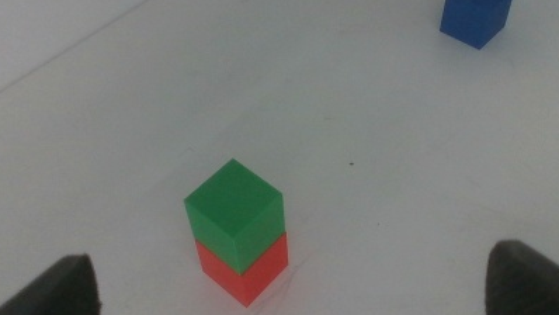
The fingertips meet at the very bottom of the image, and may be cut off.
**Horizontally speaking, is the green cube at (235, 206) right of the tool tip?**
No

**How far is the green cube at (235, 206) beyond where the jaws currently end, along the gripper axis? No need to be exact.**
0.30 metres

